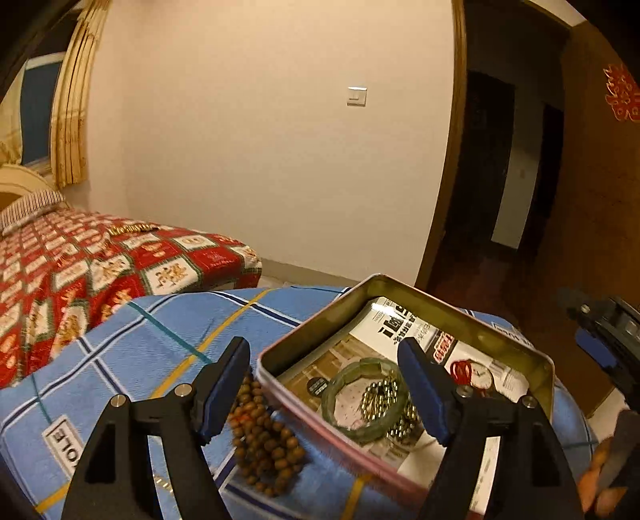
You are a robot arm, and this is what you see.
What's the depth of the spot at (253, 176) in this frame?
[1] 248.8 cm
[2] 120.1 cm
2
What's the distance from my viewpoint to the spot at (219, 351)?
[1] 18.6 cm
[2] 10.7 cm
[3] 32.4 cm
1
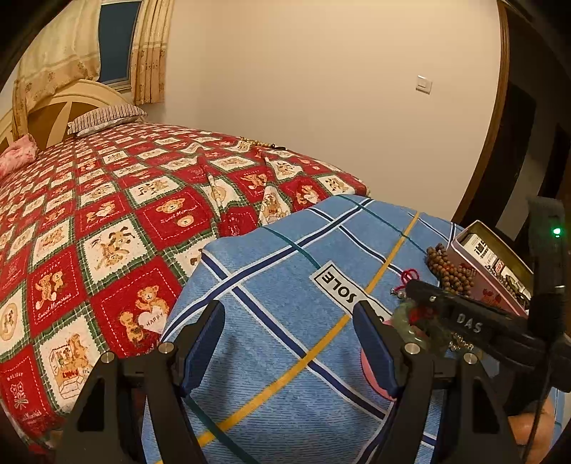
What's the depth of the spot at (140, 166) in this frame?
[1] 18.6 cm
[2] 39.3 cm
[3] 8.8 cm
2
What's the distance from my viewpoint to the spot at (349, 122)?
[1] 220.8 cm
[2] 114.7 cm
2
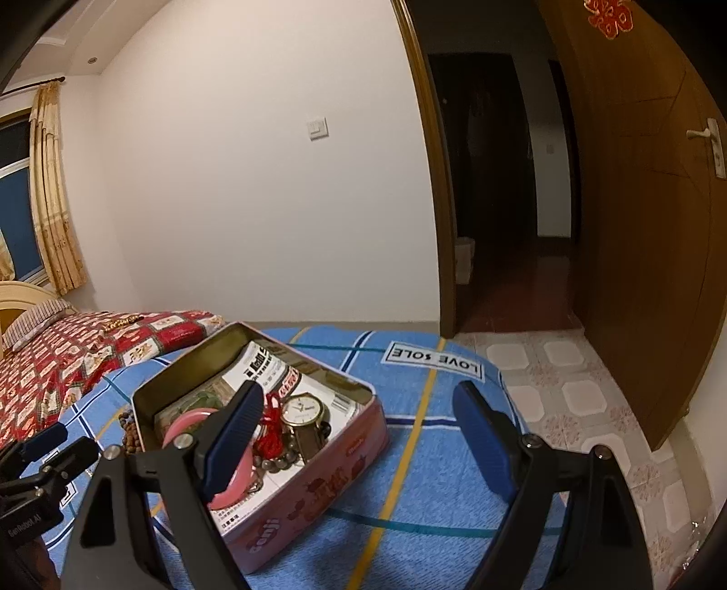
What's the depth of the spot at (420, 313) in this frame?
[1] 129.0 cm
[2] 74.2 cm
1
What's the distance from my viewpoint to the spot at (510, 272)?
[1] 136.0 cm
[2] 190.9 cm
2
